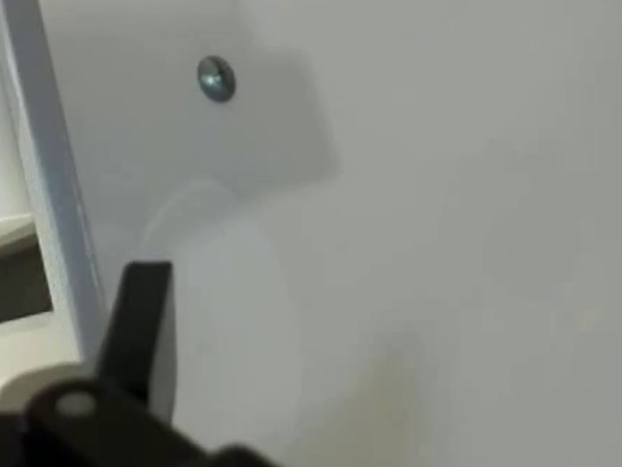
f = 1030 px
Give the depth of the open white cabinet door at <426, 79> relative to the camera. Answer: 251 millimeters
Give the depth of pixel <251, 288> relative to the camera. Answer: 197 millimeters
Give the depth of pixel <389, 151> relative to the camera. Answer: 234 millimeters
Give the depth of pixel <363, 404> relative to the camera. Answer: 212 millimeters
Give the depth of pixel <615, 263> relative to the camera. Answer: 297 millimeters
